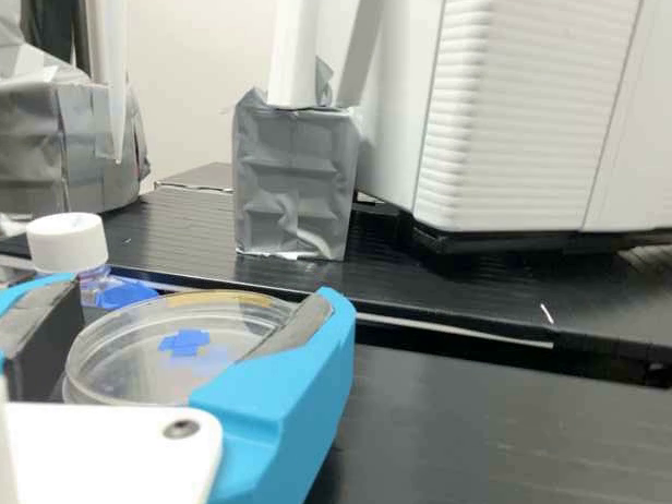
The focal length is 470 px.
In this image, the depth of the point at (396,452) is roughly 17.8 centimeters.
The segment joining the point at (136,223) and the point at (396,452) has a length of 32.1 centimeters.
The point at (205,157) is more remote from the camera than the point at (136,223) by 51.6 centimeters.
